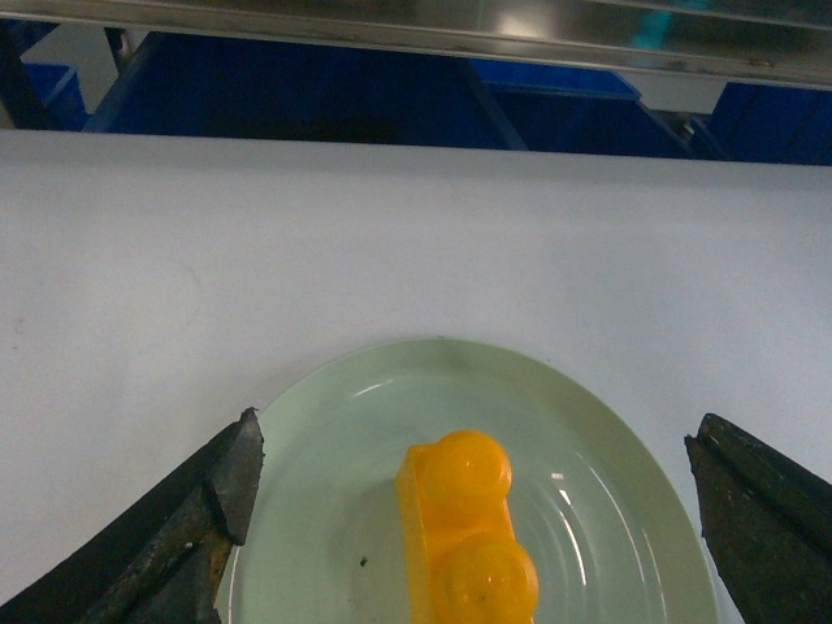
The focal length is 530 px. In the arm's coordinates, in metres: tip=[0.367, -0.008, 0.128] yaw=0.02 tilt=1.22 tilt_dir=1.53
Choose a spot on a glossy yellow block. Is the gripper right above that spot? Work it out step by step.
Glossy yellow block: at (472, 575)
Going straight down, the gripper lands at: (429, 550)
Gap right in the picture ≈ 0.012 m
Gap up in the picture ≈ -0.008 m
Picture right, in the arm's axes = (cos(yaw), sin(yaw)) = (cos(0.02), sin(0.02)) = (1.000, 0.020)
Picture up, in the arm's axes = (-sin(yaw), cos(yaw)) = (-0.020, 1.000)
Move = gap right × picture right + gap up × picture up = 0.012 × (1.000, 0.020) + (-0.008) × (-0.020, 1.000) = (0.012, -0.008) m
Goal = tip + move = (0.367, -0.008) + (0.012, -0.008) = (0.379, -0.016) m
Distance to move = √(0.012² + (-0.008)²) = 0.014 m
Lined up (within 0.02 m)? 0.014 < 0.02, so yes
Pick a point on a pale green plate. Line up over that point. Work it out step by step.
Pale green plate: at (602, 525)
Going straight down, the gripper lands at: (429, 550)
Gap right in the picture ≈ 0.078 m
Gap up in the picture ≈ 0.024 m
Picture right, in the arm's axes = (cos(yaw), sin(yaw)) = (cos(0.02), sin(0.02)) = (1.000, 0.020)
Picture up, in the arm's axes = (-sin(yaw), cos(yaw)) = (-0.020, 1.000)
Move = gap right × picture right + gap up × picture up = 0.078 × (1.000, 0.020) + 0.024 × (-0.020, 1.000) = (0.078, 0.026) m
Goal = tip + move = (0.367, -0.008) + (0.078, 0.026) = (0.445, 0.018) m
Distance to move = √(0.078² + 0.026²) = 0.082 m
Lined up before moving (within 0.02 m)? 0.082 ≥ 0.02, so no
